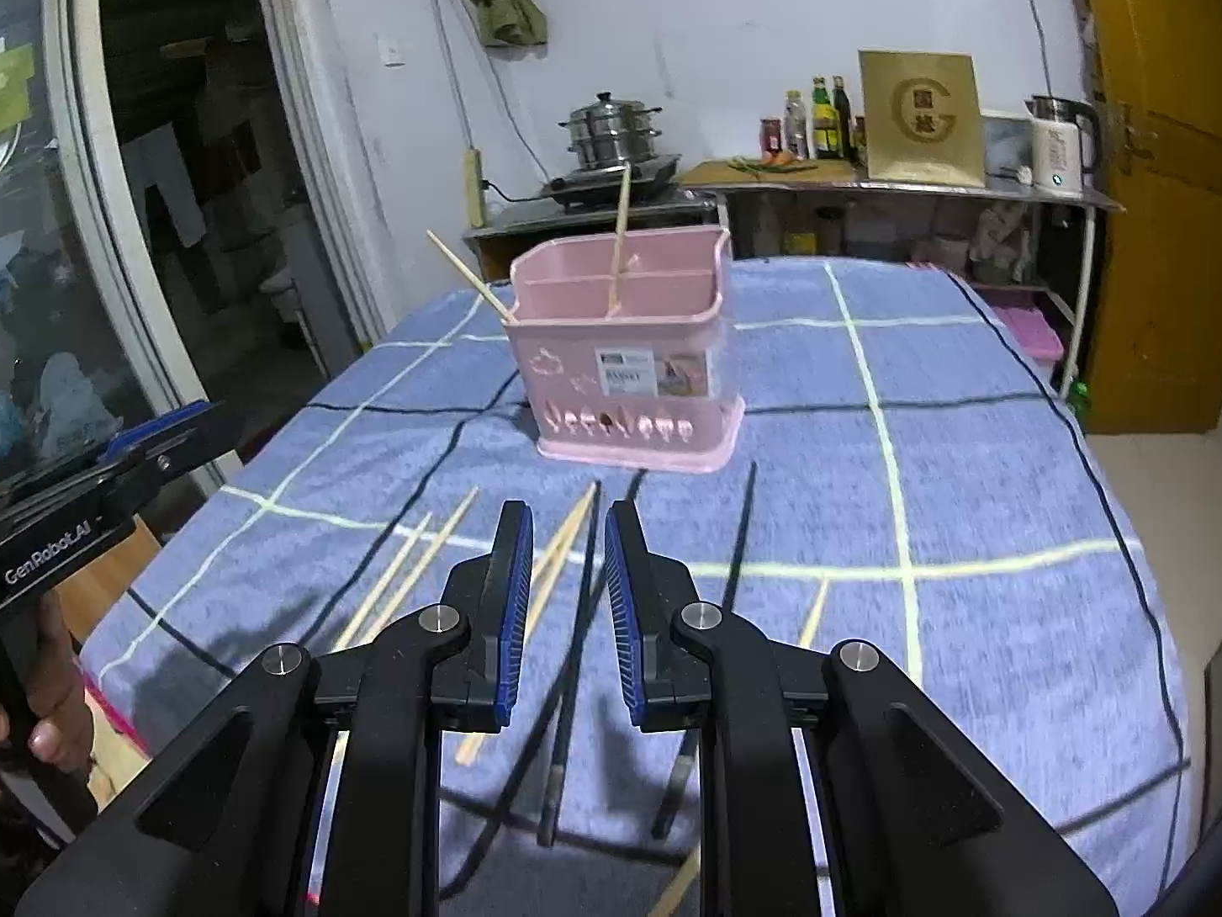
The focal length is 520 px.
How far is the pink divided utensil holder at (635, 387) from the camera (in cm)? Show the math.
Real span ≈ 14.3 cm
Opposite edges: (518, 364), (729, 346)
Apparent span = √((729 - 518)² + (364 - 346)²) = 212 px
Distance = focal length × real span / apparent span = 520 × 14.3 / 212 = 35.1 cm
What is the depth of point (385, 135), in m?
1.187
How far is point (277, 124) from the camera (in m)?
2.308
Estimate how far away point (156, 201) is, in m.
1.907
